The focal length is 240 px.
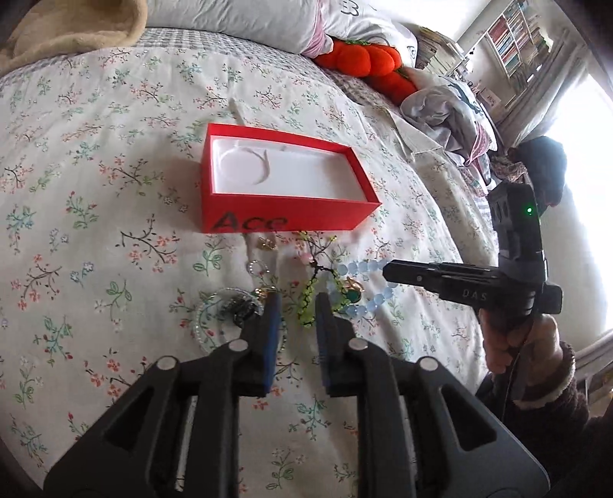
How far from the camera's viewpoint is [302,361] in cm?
18.5

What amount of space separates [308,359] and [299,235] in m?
0.125

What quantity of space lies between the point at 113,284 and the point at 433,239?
463 mm

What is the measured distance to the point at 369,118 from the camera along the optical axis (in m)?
0.539

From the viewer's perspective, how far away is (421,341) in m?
0.243

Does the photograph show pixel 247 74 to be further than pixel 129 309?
Yes

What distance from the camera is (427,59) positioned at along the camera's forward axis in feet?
2.737

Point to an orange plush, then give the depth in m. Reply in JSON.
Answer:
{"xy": [368, 58], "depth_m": 0.613}

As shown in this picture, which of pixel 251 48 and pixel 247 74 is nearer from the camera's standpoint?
pixel 247 74

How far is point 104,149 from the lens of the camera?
18.3 cm

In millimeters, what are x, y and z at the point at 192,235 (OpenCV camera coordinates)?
(-92, -5, 197)

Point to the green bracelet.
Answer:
(308, 303)

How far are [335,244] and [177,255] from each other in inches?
6.46

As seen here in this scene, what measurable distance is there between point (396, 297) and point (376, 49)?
865 millimetres

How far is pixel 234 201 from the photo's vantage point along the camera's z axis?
0.174 metres

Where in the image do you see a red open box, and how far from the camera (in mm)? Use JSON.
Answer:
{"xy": [284, 215], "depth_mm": 212}

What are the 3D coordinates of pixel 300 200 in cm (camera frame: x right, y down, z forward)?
(0.4, -3.4, 19.8)

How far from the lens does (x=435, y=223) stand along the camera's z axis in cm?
40.3

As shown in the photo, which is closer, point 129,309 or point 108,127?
point 129,309

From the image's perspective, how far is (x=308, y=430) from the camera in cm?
14.7
